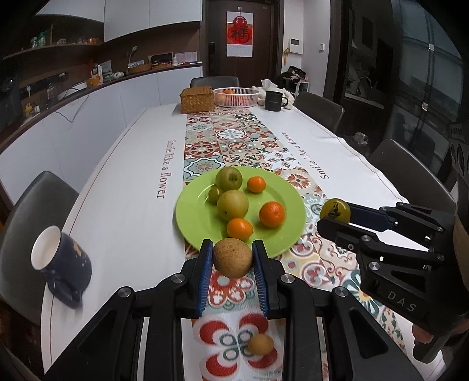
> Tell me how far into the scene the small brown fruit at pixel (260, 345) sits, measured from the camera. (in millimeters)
About 142 mm.
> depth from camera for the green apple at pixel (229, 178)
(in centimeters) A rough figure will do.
About 32 cm.
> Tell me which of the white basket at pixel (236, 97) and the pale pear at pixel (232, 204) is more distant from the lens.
The white basket.
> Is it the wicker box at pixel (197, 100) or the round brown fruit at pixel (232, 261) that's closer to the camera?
The round brown fruit.
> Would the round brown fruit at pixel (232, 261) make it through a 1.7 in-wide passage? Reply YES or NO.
YES.
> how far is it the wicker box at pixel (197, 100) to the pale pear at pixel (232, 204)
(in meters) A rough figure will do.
About 0.67 m.
